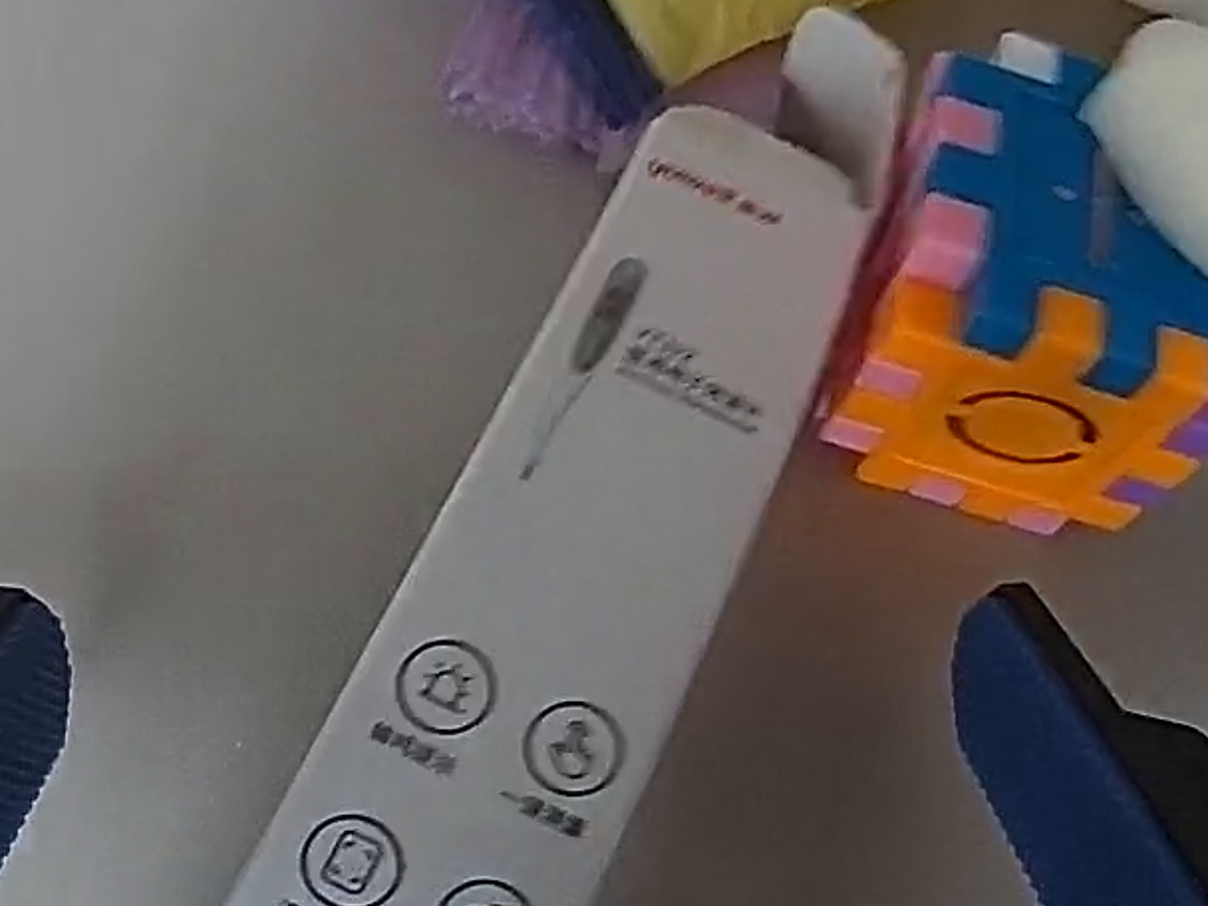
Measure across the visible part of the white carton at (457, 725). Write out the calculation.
Actual span ≈ 2.6 cm
Endpoints: (354, 669), (630, 820)
Apparent span = sqrt((630 - 354)^2 + (820 - 669)^2) = 315 px
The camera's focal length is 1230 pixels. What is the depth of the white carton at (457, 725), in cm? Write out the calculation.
Distance = focal length * actual span / apparent span = 1230 * 2.6 / 315 = 10.2 cm
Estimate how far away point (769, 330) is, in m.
0.119
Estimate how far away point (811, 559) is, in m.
0.136
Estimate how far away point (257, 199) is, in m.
0.157
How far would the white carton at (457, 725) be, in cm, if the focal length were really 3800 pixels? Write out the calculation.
Distance = focal length * actual span / apparent span = 3800 * 2.6 / 315 = 31.4 cm
